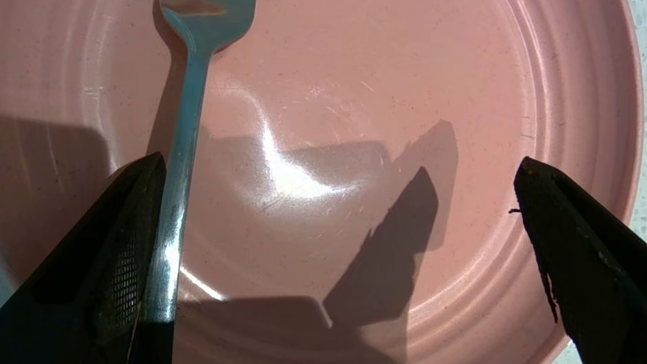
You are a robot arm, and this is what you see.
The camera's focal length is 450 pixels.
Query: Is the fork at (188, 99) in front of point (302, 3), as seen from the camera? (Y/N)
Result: Y
